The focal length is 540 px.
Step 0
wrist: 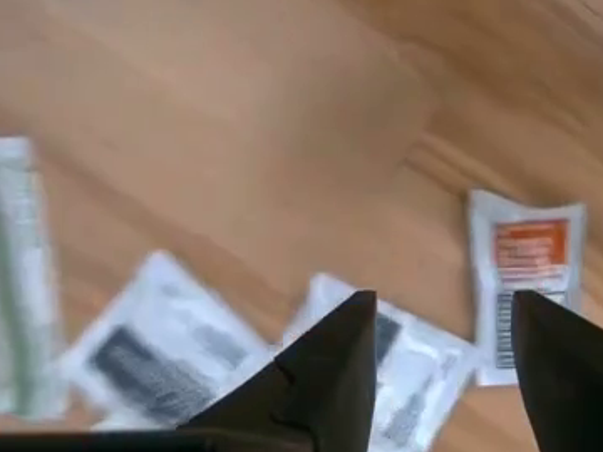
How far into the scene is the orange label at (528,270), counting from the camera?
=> About 15.4 cm.
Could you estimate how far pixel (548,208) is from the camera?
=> About 14.9 cm.
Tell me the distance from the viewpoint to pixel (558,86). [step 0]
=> About 14.1 cm.
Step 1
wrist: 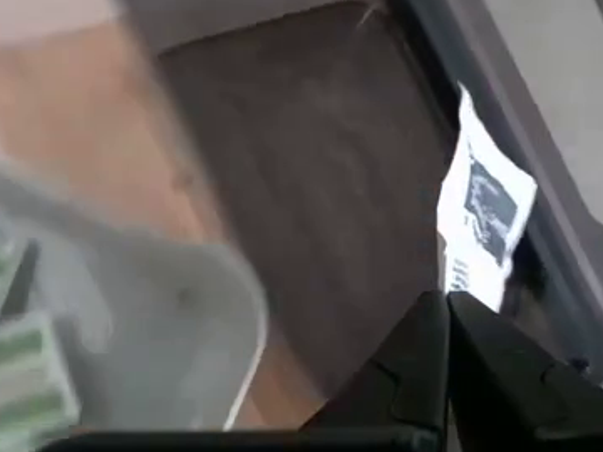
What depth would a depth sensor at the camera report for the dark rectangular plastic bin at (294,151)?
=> About 23.5 cm.
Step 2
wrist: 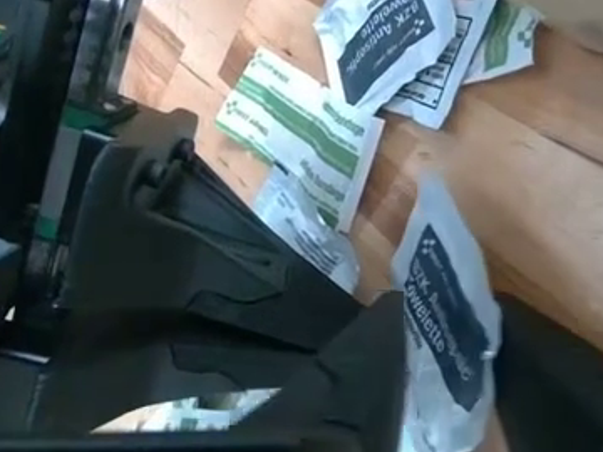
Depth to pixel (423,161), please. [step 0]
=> About 15.3 cm.
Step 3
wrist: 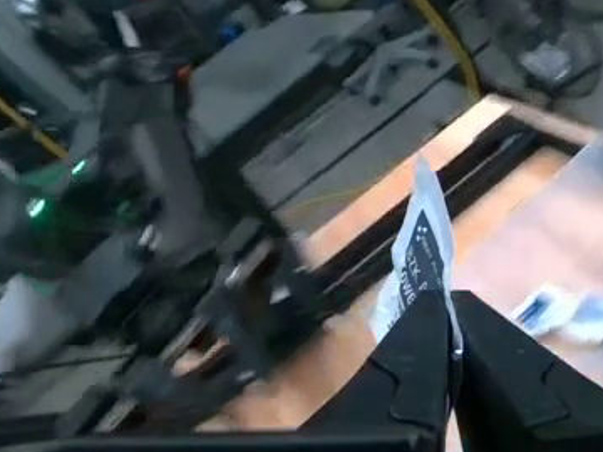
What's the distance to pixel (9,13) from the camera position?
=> About 308.3 cm.
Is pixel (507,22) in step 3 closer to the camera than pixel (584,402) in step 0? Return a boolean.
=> False
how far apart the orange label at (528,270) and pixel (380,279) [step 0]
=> About 4.4 cm.
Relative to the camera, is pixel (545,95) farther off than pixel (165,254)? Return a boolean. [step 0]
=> False
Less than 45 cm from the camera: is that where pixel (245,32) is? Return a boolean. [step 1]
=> True
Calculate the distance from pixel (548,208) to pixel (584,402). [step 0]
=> About 9.2 cm.
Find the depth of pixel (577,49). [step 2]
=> About 10.8 cm.
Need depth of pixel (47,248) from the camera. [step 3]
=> About 38.5 cm.
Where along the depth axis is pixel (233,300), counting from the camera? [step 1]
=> About 21.6 cm.
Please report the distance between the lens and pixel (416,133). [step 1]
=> About 25.2 cm.
